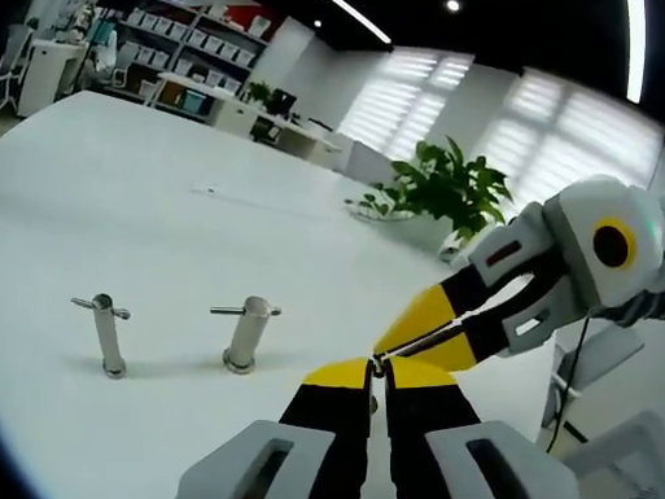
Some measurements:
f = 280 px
**How much distance separates the camera from point (440, 261)? Round it.**
3 feet

